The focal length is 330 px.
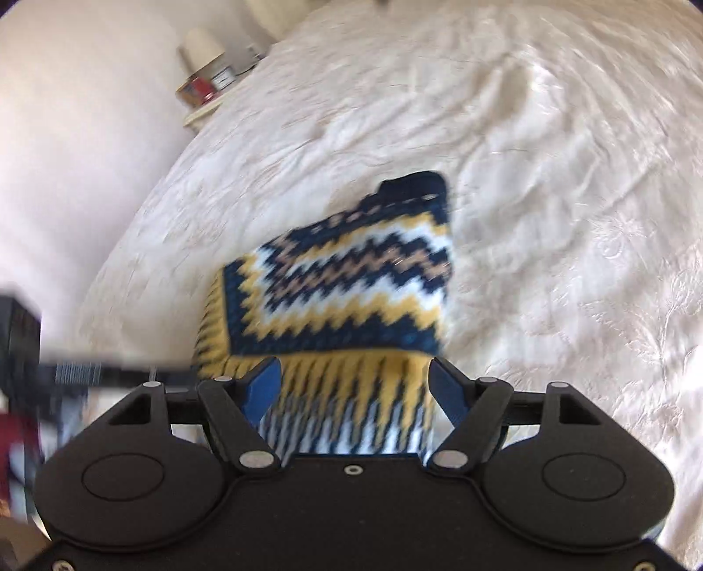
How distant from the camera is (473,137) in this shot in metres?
0.301

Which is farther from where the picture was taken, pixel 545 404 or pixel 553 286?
pixel 553 286

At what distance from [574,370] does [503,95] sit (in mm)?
330

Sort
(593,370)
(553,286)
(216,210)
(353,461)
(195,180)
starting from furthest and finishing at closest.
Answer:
(195,180) > (216,210) > (553,286) > (593,370) > (353,461)

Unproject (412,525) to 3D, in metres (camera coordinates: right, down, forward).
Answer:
(0.009, 0.037, 0.042)

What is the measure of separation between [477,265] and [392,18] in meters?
0.881

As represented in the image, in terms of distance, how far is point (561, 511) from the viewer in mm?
38

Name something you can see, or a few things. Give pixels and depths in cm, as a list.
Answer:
- bedspread (549, 175): 23.7 cm
- lamp (201, 50): 113.4 cm

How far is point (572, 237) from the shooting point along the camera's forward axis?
202mm

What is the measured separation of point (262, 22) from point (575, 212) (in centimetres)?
160.1

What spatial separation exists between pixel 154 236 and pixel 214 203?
0.136 m

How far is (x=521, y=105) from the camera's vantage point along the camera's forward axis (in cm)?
28.9

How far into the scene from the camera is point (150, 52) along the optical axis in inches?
41.60

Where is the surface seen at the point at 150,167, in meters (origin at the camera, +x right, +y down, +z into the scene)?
(-0.961, -0.585, 1.216)

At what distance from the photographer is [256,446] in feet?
0.200

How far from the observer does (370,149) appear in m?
0.357

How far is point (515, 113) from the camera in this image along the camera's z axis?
0.287m

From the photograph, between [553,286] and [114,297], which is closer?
[553,286]
